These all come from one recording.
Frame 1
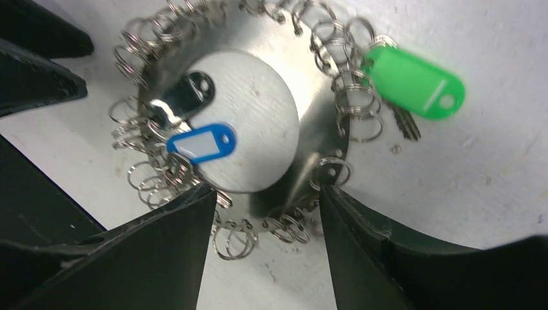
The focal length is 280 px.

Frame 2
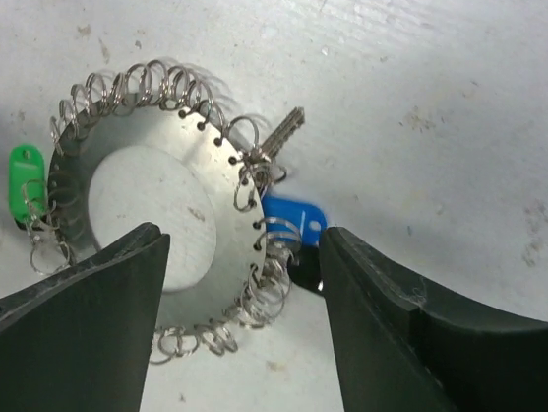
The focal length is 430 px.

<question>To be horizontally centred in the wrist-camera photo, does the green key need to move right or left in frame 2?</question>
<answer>right</answer>
